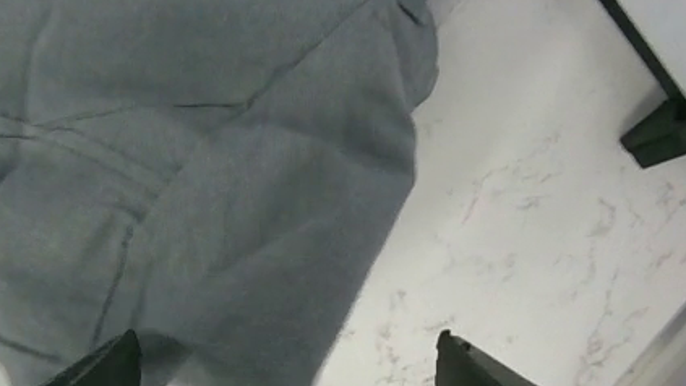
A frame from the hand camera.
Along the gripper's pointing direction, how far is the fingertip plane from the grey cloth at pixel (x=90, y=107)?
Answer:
3.2 inches
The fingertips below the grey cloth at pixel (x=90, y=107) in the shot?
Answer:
yes
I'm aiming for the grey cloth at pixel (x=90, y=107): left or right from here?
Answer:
left
